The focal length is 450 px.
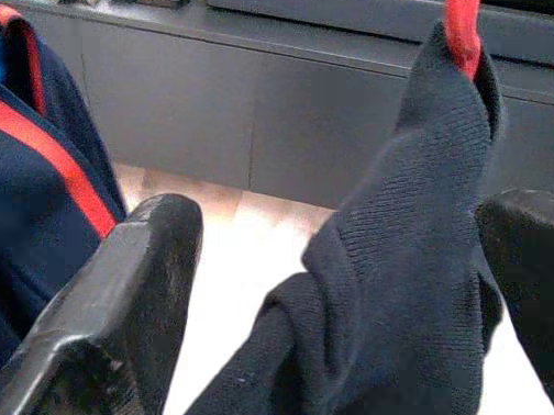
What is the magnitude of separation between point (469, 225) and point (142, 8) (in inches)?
36.23

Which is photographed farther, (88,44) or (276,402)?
(88,44)

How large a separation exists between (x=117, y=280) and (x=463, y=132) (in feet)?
0.313

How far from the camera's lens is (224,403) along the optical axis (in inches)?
3.59

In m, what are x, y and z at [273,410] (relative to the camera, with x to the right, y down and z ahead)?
(-0.001, 0.045, 0.098)

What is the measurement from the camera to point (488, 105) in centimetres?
12.4

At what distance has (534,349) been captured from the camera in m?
0.079

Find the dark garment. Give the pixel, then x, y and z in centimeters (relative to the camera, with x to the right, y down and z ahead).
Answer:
[409, 283], at (3.3, 1.9, 10.9)

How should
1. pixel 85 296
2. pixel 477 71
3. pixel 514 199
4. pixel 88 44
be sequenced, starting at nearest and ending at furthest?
pixel 85 296 → pixel 514 199 → pixel 477 71 → pixel 88 44

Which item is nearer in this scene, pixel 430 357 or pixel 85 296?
pixel 85 296

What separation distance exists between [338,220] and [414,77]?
5.0 centimetres

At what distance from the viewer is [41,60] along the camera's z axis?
0.220m

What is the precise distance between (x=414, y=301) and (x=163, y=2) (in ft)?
3.036

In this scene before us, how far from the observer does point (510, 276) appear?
8.8 centimetres

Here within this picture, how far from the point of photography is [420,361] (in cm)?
12.4

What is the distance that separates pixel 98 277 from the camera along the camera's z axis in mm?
63

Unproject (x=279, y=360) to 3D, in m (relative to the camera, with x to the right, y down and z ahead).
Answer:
(0.001, 0.033, 0.095)

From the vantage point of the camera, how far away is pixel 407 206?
10.3 centimetres
